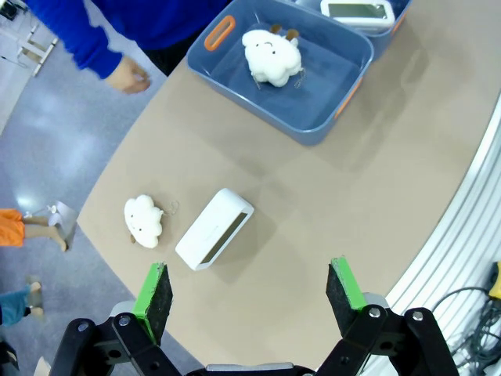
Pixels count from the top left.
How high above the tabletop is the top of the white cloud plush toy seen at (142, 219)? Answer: 4.2 centimeters
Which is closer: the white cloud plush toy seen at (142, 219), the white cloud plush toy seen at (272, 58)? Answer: the white cloud plush toy seen at (272, 58)
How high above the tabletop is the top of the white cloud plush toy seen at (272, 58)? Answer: 9.6 centimeters
